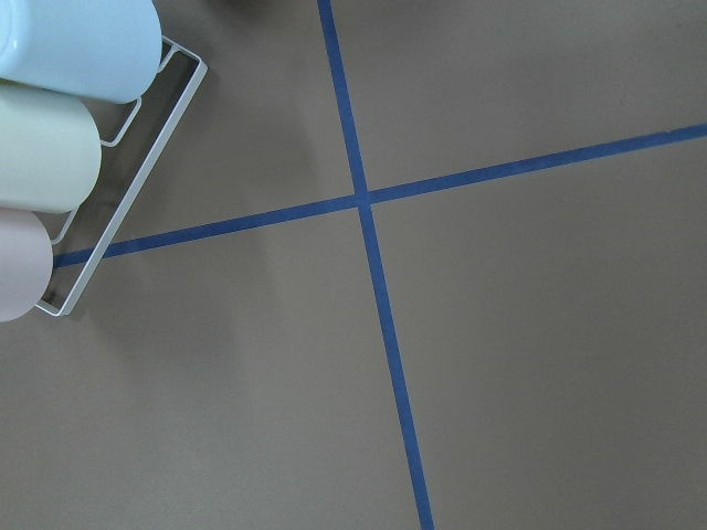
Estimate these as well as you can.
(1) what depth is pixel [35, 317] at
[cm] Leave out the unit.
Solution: 40.4
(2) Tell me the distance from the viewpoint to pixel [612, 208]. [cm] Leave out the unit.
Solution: 38.5
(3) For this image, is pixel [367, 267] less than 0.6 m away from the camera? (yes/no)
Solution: yes
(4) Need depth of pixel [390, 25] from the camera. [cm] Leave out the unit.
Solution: 39.3
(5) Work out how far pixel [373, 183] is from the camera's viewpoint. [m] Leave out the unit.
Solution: 0.393
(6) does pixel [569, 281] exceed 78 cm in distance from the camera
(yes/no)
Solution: no
